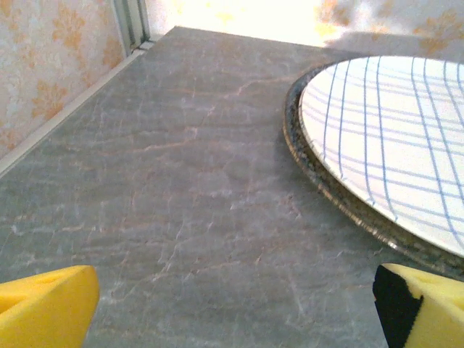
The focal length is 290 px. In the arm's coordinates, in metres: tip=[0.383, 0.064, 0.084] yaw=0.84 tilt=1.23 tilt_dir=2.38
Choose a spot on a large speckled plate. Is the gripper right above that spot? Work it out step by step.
Large speckled plate: pixel (373, 125)
Going straight down, the gripper lands at: (224, 342)
Gap right in the picture ~ 0.121 m
Gap up in the picture ~ 0.153 m
Picture right, in the arm's axes = (cos(yaw), sin(yaw)) = (cos(0.84), sin(0.84)) = (0.667, 0.745)
Picture up, in the arm's axes = (-sin(yaw), cos(yaw)) = (-0.745, 0.667)
Move = gap right * picture right + gap up * picture up = 0.121 * (0.667, 0.745) + 0.153 * (-0.745, 0.667) = (-0.033, 0.192) m
New position = tip + move = (0.383, 0.064) + (-0.033, 0.192) = (0.350, 0.256) m
Distance to move = sqrt((-0.033)**2 + 0.192**2) = 0.195 m
Lined up (within 0.02 m)? 0.195 >= 0.02, so no
